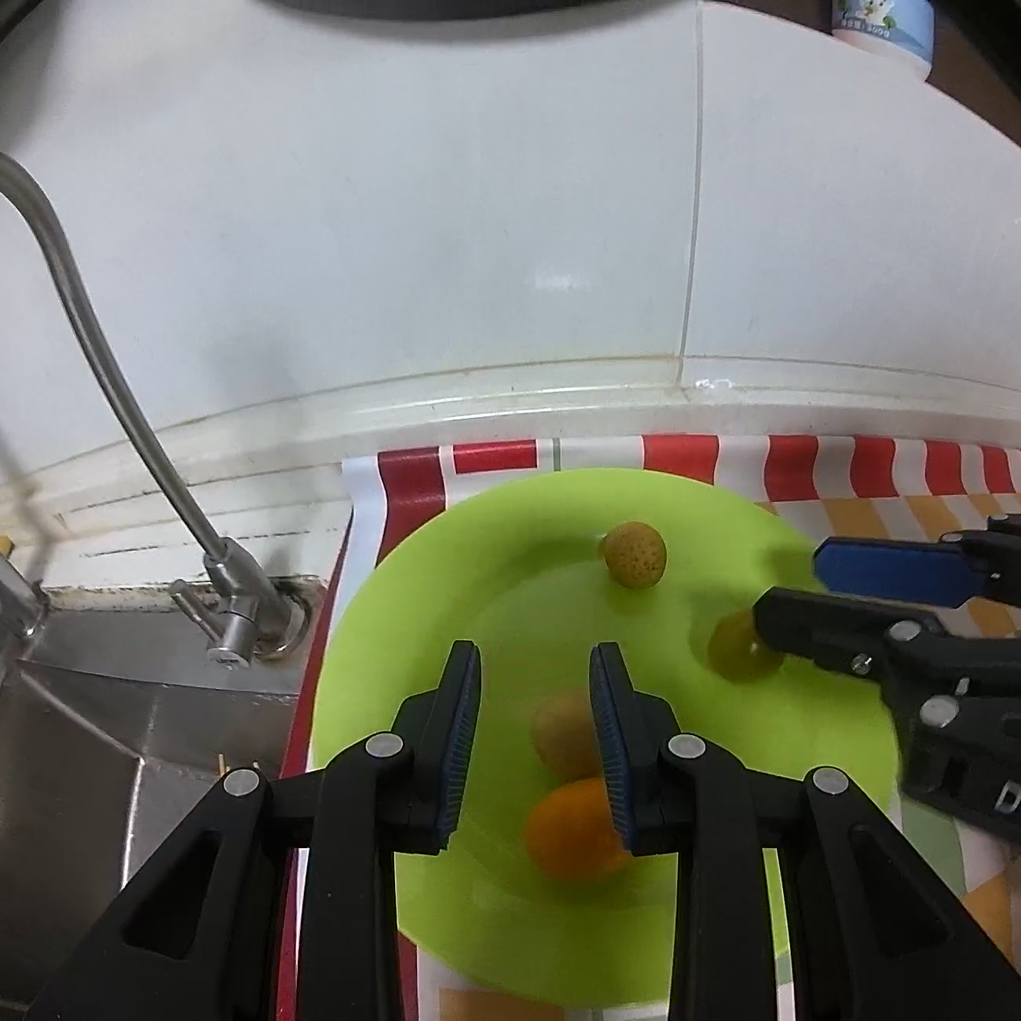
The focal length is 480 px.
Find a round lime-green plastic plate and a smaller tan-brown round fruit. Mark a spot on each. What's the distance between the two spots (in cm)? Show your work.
Round lime-green plastic plate: pixel (507, 572), depth ≈ 20.5 cm
Smaller tan-brown round fruit: pixel (634, 550), depth ≈ 18.9 cm
Offset in the image plane ≈ 5.2 cm
Depth offset = 20.5 - 18.9 = 1.6 cm
Total distance = sqrt(offset in the image plane^2 + depth offset^2) = sqrt(5.2^2 + 1.6^2) = 5.4 cm
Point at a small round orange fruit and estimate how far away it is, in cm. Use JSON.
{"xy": [572, 842], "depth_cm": 11.2}
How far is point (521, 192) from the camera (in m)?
0.162
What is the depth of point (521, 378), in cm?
22.9
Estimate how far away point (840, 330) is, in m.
0.210
